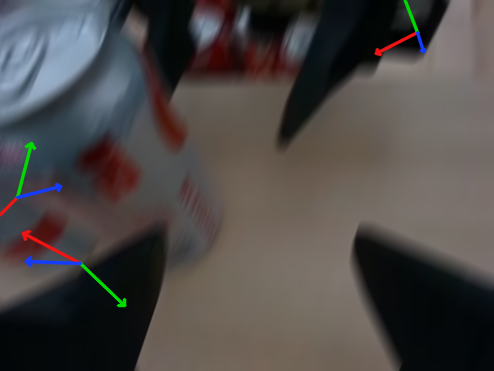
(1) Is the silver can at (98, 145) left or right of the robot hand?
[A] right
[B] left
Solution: B
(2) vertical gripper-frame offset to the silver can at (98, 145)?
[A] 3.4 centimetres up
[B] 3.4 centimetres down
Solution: A
